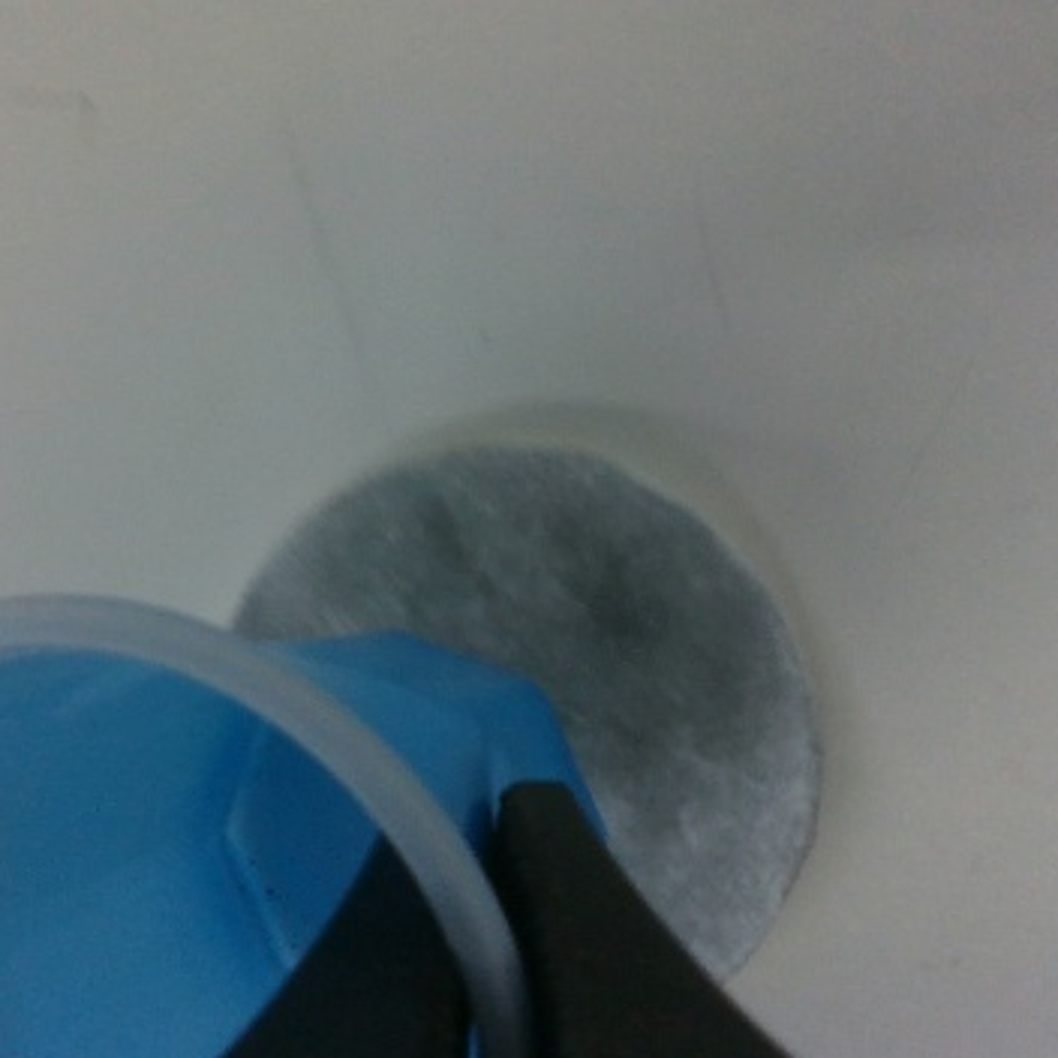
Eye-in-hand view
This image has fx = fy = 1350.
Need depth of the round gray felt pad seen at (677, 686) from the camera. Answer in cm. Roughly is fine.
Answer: 18 cm
